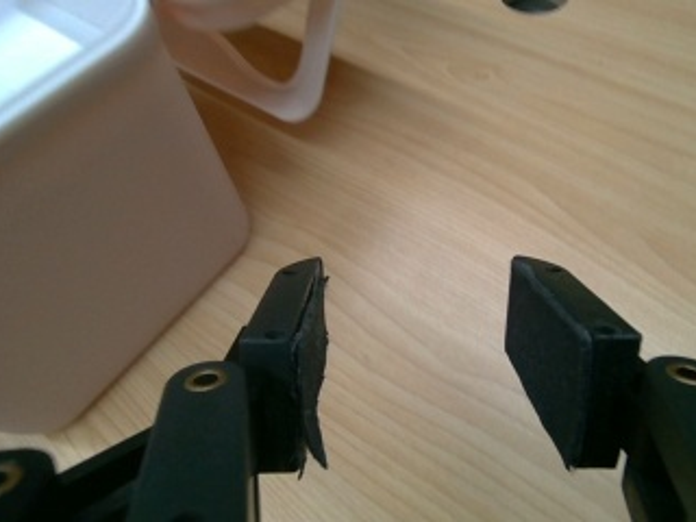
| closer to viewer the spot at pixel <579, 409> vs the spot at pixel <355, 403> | the spot at pixel <579, 409> |
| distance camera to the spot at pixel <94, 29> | 19.4 cm |
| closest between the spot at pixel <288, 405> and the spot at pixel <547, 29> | the spot at pixel <288, 405> |
